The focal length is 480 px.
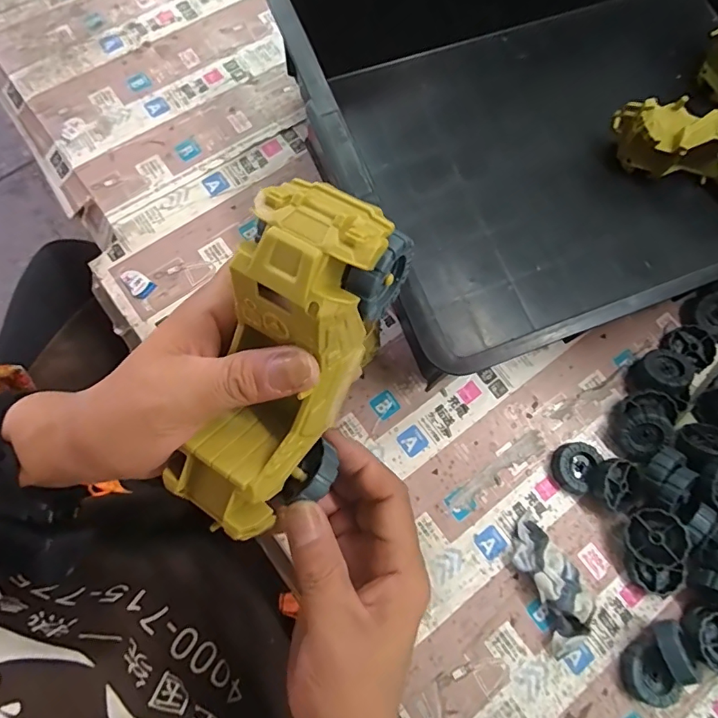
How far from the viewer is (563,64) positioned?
0.48m

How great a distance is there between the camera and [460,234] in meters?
0.43

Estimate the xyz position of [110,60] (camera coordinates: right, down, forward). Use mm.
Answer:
(-246, -295, 475)

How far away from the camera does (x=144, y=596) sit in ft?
1.02

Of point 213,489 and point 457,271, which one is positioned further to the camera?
point 457,271

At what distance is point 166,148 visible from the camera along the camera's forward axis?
44.4 cm

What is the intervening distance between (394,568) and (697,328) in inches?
13.42

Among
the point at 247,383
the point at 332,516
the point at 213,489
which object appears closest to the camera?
the point at 247,383

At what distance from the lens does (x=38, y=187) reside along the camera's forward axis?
48.78 inches

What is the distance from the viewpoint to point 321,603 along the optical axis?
0.22 metres

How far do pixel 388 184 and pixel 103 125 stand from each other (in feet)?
0.89

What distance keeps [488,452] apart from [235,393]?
247mm

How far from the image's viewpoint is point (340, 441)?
266 millimetres

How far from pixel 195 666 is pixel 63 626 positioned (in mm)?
83

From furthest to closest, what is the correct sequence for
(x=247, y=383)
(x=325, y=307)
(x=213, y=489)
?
1. (x=213, y=489)
2. (x=247, y=383)
3. (x=325, y=307)

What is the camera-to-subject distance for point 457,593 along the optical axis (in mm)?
355

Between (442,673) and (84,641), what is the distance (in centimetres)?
23.3

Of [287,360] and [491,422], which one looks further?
[491,422]

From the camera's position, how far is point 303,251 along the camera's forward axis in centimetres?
17.4

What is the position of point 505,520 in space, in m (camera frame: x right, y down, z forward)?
(0.113, 0.125, 0.370)

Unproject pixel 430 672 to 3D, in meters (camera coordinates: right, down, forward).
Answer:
(0.051, 0.222, 0.340)

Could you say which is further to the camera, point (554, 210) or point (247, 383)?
point (554, 210)

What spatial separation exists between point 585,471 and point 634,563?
0.237ft
